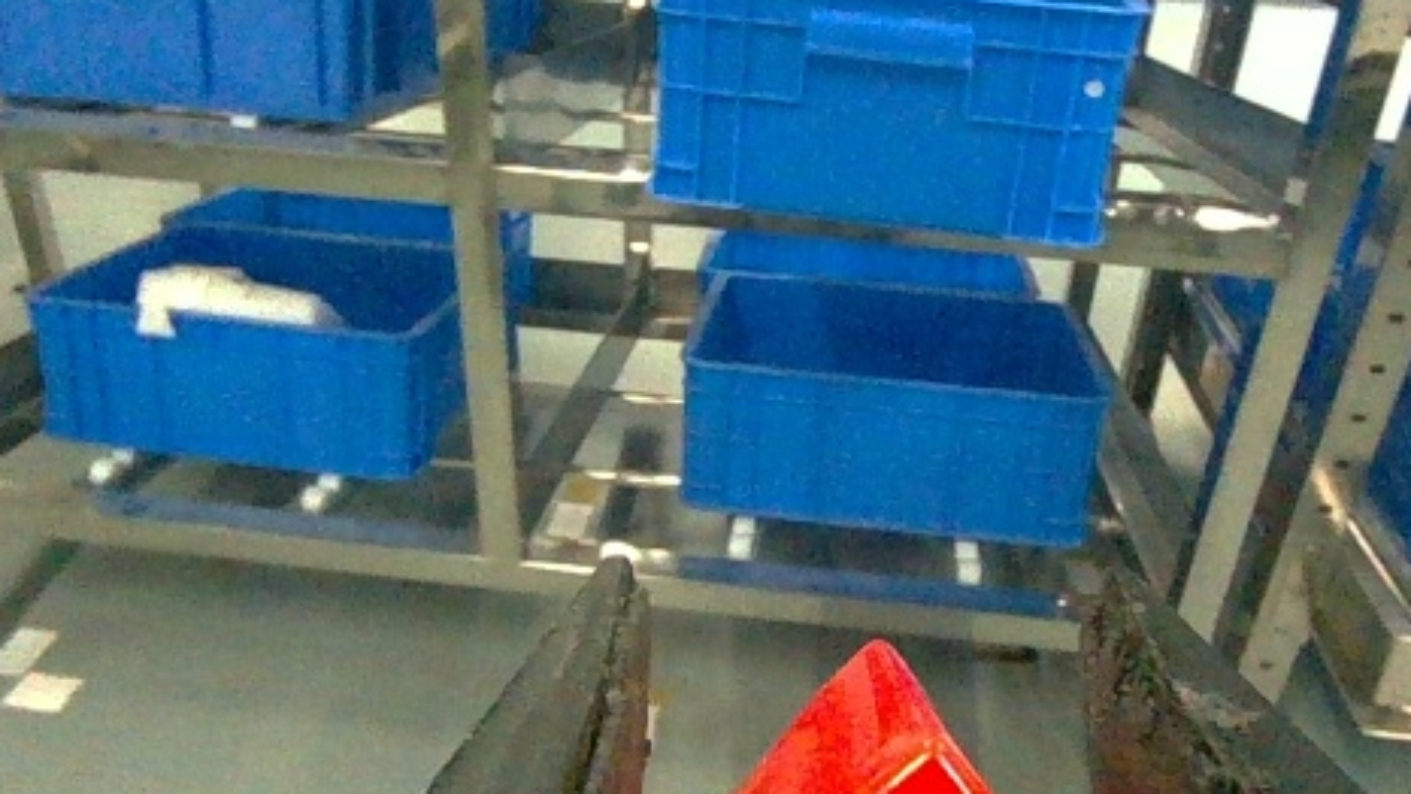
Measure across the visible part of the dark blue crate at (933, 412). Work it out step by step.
Actual span ≈ 40.6 cm
Opposite edges: (685, 387), (1100, 429)
Span in the image = √((1100 − 685)² + (429 − 387)²) = 417 px
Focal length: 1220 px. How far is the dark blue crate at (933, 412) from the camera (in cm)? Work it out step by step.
Depth = focal length × actual span ÷ span in the image = 1220 × 40.6 ÷ 417 = 118.8 cm
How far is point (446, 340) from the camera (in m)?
1.317
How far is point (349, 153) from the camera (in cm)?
98.3
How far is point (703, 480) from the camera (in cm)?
124.7
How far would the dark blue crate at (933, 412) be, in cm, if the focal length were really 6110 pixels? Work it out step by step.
Depth = focal length × actual span ÷ span in the image = 6110 × 40.6 ÷ 417 = 594.9 cm
